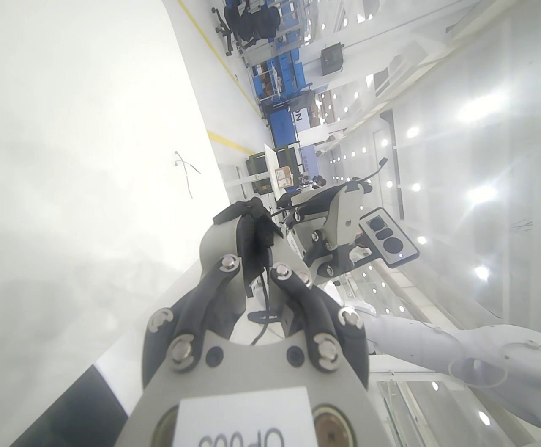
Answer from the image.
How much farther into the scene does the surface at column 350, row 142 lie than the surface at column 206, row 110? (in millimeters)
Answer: It's 4035 millimeters farther away.
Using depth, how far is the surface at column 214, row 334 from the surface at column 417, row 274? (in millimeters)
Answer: approx 6515 millimeters
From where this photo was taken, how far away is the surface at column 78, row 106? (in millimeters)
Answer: I'd estimate 222 millimeters.
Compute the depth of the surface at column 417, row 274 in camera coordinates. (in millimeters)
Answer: It's roughly 4925 millimeters from the lens.
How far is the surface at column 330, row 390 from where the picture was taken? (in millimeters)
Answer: 53 millimeters, roughly.
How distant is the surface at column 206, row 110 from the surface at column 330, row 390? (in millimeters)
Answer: The distance is about 2641 millimeters.
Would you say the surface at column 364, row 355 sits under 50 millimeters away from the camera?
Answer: No.
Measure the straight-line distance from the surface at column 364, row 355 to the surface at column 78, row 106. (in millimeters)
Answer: ~345 millimeters
